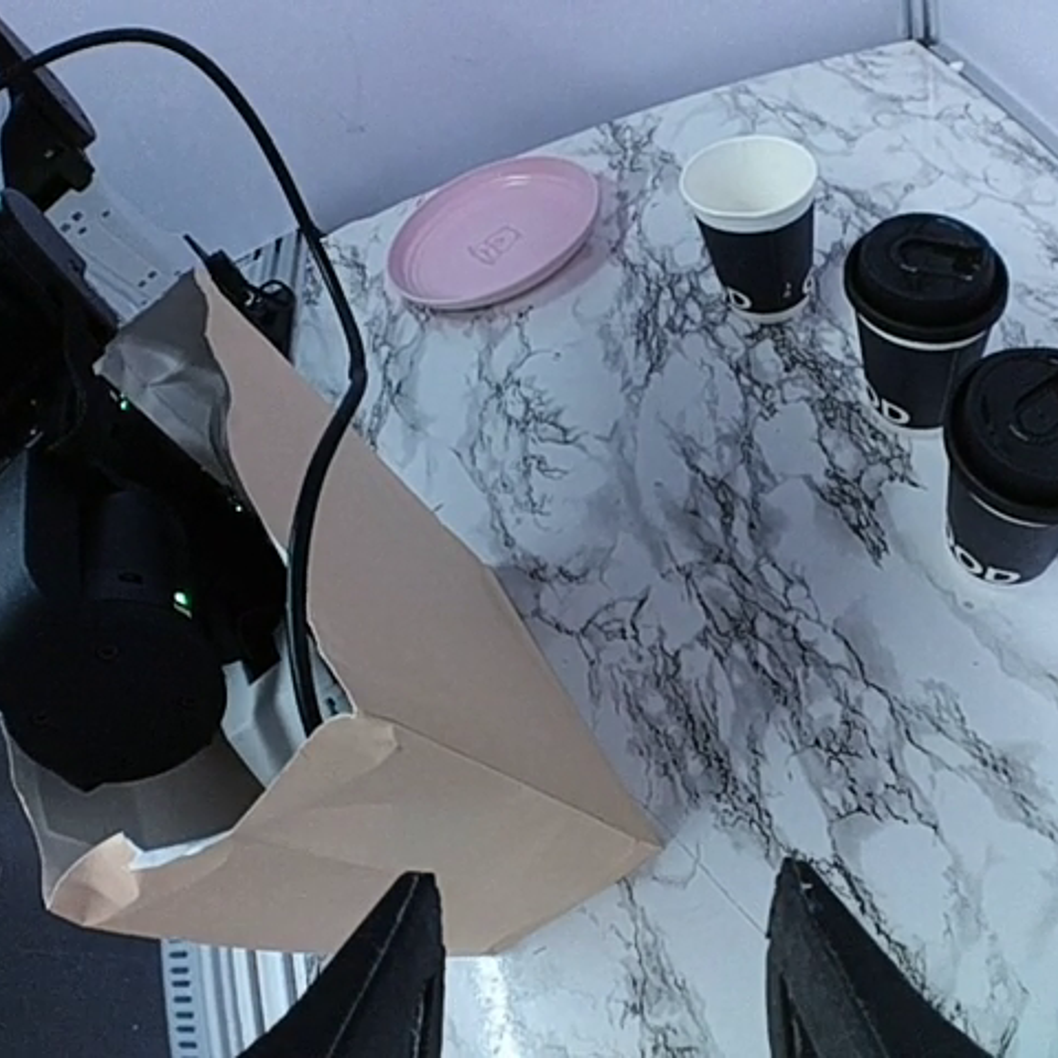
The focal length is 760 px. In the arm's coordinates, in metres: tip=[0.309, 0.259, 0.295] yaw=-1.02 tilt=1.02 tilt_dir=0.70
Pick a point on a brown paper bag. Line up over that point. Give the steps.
Brown paper bag: at (466, 772)
Spot straight below the gripper: (747, 927)
Error right in the image ≈ -0.061 m
Error up in the image ≈ 0.042 m
Image right, in the arm's axes = (cos(yaw), sin(yaw)) = (cos(-1.02), sin(-1.02)) = (0.523, -0.852)
Image up, in the arm's axes = (-sin(yaw), cos(yaw)) = (0.852, 0.523)
Move = error right × image right + error up × image up = -0.061 × (0.523, -0.852) + 0.042 × (0.852, 0.523) = (0.004, 0.074) m
New position = tip + move = (0.309, 0.259) + (0.004, 0.074) = (0.313, 0.333) m
Length of the move = √(0.004² + 0.074²) = 0.074 m
Lined up before the move (within 0.02 m)? 0.074 ≥ 0.02, so no
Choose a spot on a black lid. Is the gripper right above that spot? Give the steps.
Black lid: at (926, 276)
Spot straight below the gripper: (747, 927)
Error right in the image ≈ 0.132 m
Error up in the image ≈ 0.278 m
Image right, in the arm's axes = (cos(yaw), sin(yaw)) = (cos(-1.02), sin(-1.02)) = (0.523, -0.852)
Image up, in the arm's axes = (-sin(yaw), cos(yaw)) = (0.852, 0.523)
Move = error right × image right + error up × image up = 0.132 × (0.523, -0.852) + 0.278 × (0.852, 0.523) = (0.306, 0.033) m
New position = tip + move = (0.309, 0.259) + (0.306, 0.033) = (0.615, 0.292) m
Length of the move = √(0.306² + 0.033²) = 0.308 m
Lined up (within 0.02 m)? 0.308 ≥ 0.02, so no
